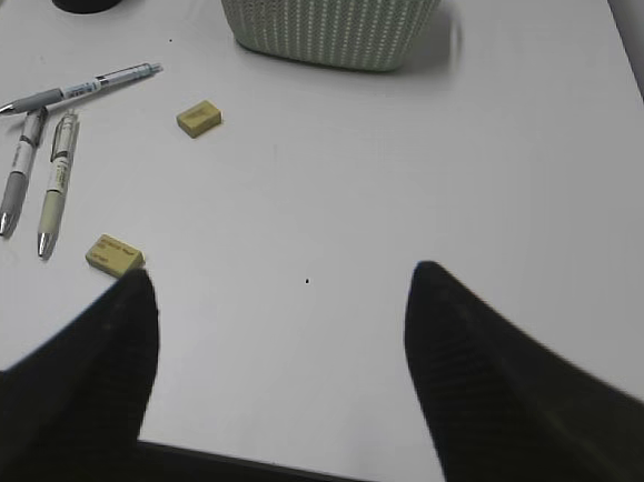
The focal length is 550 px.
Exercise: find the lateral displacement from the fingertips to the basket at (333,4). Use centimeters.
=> 4.7 centimeters right.
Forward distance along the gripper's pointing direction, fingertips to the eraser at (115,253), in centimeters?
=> 22.4 centimeters.
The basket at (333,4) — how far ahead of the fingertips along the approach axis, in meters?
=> 0.375 meters.
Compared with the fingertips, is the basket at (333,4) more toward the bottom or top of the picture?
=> Top.
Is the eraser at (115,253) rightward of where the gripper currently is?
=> No.
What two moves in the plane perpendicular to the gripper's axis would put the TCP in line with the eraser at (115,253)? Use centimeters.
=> 11.1 centimeters left, then 11.7 centimeters down.
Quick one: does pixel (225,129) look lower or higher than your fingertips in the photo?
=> Higher.
